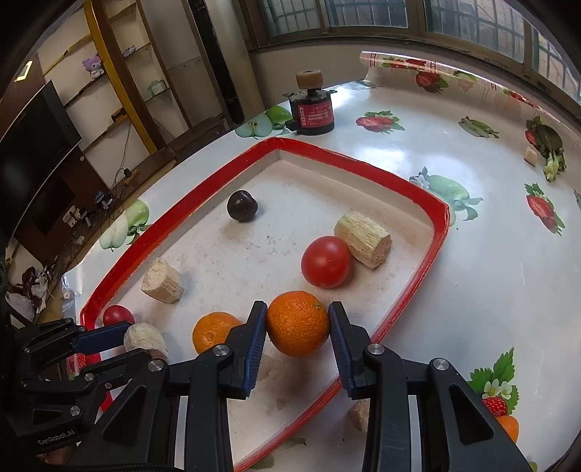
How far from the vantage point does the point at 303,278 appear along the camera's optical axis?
0.157 meters

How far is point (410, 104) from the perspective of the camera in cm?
31.0

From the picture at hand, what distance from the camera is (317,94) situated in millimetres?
243

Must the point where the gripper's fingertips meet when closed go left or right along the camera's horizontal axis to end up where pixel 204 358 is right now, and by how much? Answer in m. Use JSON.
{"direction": "left", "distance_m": 0.035}

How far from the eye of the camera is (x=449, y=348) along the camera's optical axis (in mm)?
108

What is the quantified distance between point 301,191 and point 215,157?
0.150 m

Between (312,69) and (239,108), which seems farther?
(239,108)

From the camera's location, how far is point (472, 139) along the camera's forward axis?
22.6 centimetres

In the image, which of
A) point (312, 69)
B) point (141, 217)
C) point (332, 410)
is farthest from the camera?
point (312, 69)

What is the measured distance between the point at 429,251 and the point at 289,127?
0.243m

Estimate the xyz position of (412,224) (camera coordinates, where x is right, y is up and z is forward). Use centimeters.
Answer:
(9.5, 2.1, 16.4)

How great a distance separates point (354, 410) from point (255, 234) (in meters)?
0.153

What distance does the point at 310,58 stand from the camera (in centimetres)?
111.8

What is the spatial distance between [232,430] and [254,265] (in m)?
0.123

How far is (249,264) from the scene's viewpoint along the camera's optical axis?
17.3 centimetres

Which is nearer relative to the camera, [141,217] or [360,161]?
[360,161]

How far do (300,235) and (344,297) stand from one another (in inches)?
2.45

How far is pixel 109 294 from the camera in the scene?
0.555 feet

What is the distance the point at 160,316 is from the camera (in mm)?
160

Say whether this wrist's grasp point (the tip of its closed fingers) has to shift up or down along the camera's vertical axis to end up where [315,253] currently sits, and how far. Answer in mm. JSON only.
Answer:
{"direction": "up", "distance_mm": 34}

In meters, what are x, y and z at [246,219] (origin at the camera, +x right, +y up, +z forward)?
(-0.045, 0.028, 0.196)

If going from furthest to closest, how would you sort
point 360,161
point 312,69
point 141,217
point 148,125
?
1. point 148,125
2. point 312,69
3. point 141,217
4. point 360,161

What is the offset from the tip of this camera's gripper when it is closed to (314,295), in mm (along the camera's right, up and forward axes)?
(11, 6, 19)

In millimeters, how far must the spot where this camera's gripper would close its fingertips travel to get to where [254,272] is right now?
54

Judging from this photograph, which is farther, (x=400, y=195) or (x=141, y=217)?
(x=141, y=217)

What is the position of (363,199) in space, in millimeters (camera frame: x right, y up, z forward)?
(59, 44, 188)

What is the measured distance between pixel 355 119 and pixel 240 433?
387mm
